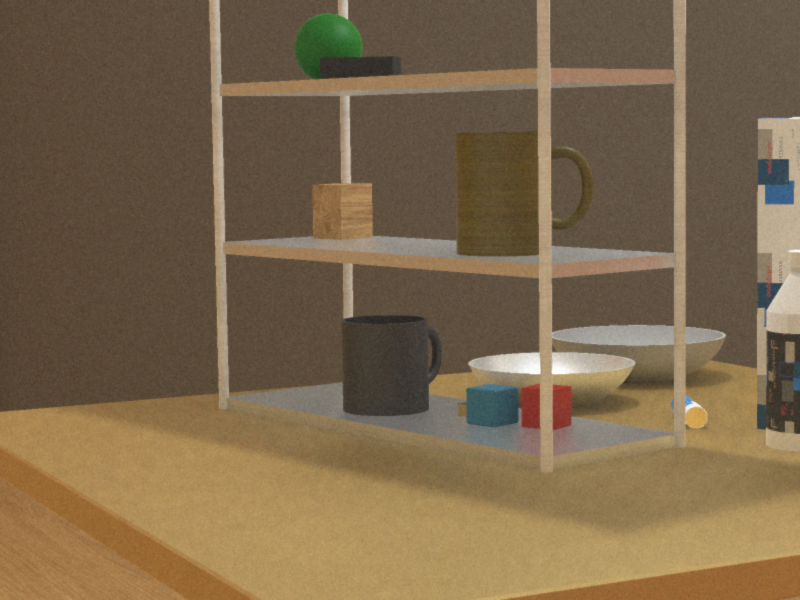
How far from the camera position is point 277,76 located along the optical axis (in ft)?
17.559

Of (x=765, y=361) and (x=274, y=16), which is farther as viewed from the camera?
(x=274, y=16)

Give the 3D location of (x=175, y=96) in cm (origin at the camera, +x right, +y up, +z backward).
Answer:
(-69.0, 62.6, -553.0)

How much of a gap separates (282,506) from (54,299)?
4623 mm

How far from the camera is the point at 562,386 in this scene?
158.6 cm

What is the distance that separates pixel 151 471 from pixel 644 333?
0.763 metres

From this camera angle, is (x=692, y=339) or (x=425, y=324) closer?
(x=425, y=324)

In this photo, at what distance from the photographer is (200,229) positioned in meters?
5.531

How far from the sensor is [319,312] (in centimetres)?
535.8

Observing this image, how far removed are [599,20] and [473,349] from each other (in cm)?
99.2

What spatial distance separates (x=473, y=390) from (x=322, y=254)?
190mm

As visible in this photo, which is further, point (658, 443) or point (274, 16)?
point (274, 16)

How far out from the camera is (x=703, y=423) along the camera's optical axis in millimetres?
1628

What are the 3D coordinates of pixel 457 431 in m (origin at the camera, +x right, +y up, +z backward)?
(0.050, -0.115, -1.568)

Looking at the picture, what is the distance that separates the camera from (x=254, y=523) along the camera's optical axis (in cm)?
126.5

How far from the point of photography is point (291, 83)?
5.466 ft

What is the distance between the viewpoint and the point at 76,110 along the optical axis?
5.713 metres
